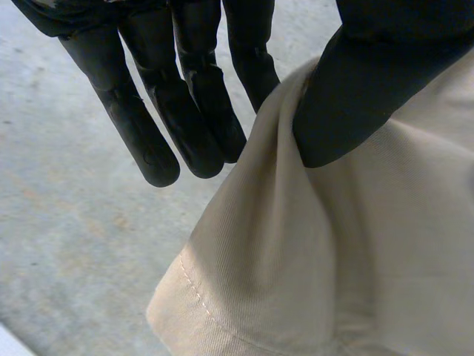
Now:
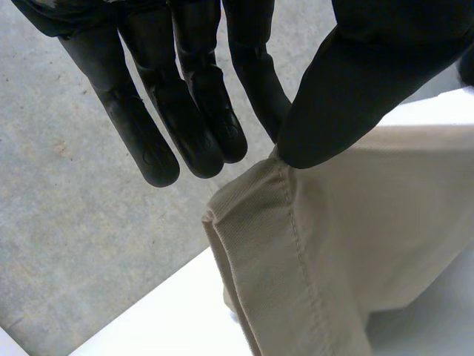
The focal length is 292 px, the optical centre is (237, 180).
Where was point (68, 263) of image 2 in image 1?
[145, 333]
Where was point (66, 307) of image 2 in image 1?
out of view
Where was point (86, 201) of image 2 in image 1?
[152, 267]
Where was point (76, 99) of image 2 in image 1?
[128, 171]
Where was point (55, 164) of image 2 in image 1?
[119, 237]
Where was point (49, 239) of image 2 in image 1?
[125, 311]
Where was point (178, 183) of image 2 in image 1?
hidden
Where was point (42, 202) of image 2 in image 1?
[113, 276]
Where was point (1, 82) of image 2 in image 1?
[63, 171]
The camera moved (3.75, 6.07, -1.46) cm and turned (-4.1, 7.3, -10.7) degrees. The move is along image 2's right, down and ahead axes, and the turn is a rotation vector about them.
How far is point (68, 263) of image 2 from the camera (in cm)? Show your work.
Match in image 1: (145, 333)
Lens distortion: small
Without the rotation = (145, 333) rotated by (4.1, -7.3, 10.7) degrees = (80, 292)
Parallax in y = 292 − 263 = 29 px
Pixels from centre = 292 − 180 = 112 px
Depth = (focal length × move down − pixels from centre × move ahead) / parallax = (292 × 6.07 − 112 × (-1.46)) / 29 = (1772.44 − (-163.52)) / 29 = 1935.96 / 29 = 66.8 cm
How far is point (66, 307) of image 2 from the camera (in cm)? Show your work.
Match in image 1: out of view, so can't triangulate
Estimated depth ≈ 68.1 cm
